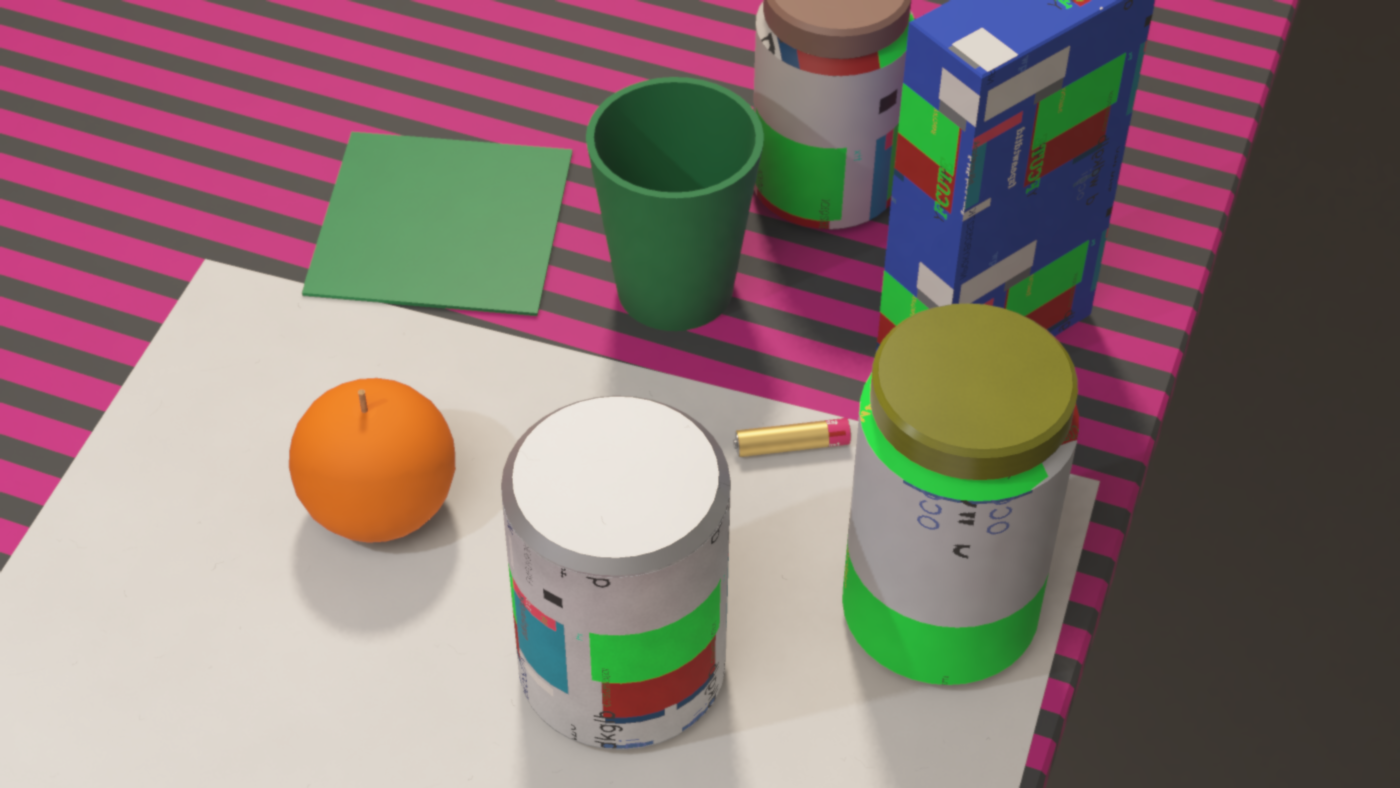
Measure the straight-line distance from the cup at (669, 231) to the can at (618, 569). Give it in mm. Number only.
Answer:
196
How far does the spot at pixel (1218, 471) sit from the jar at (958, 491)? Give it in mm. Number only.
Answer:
1416
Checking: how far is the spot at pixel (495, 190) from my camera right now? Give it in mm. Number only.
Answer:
956
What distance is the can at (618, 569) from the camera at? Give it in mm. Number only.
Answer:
695
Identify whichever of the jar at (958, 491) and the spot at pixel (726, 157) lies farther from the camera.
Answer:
spot at pixel (726, 157)
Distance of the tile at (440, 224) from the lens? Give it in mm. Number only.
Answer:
942
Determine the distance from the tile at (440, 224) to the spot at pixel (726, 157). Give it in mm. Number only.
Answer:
132
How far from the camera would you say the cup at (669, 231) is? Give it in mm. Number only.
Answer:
852
